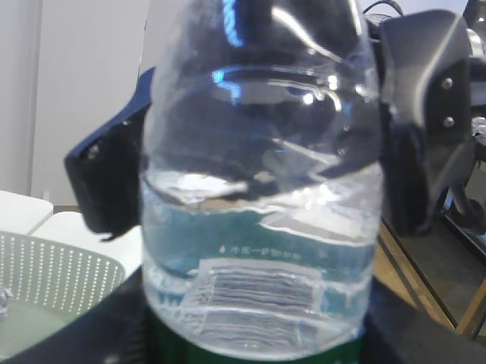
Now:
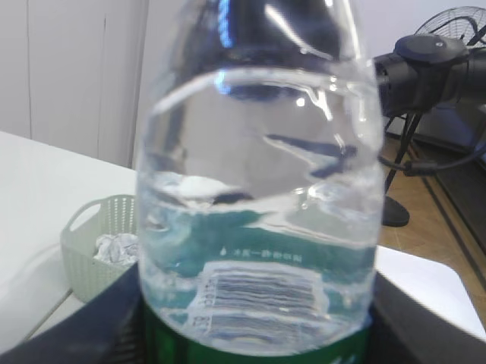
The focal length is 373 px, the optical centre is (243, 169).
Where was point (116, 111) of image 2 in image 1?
[6, 122]
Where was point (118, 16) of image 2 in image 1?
[3, 12]
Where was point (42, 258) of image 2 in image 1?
out of view
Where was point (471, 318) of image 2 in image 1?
hidden
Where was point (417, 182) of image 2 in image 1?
hidden
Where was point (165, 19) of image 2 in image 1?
[63, 17]
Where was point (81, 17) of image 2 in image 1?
out of view
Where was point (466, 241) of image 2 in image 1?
[385, 239]
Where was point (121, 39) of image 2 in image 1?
[9, 39]
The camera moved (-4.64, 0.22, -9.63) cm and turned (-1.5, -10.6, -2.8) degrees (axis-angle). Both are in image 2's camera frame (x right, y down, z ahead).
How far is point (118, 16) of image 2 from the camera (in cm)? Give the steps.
Same point in image 1: (3, 12)
Lens distortion: small
Corrected for the turn = (3, 12) rotated by (1.5, 10.6, 2.8) degrees = (96, 6)
Parallax in x = 96 - 118 = -22 px
Pixels from centre = 96 - 243 = -147 px
Depth = (focal length · move right - pixels from centre · move ahead) / parallax = (373 · (-4.64) - (-147) · (-9.63)) / (-22) = (-1730.72 - 1415.61) / (-22) = -3146.33 / (-22) = 143.0 cm
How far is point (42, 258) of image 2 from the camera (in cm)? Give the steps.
Same point in image 1: out of view, so can't triangulate
Estimated depth ≈ 53.5 cm
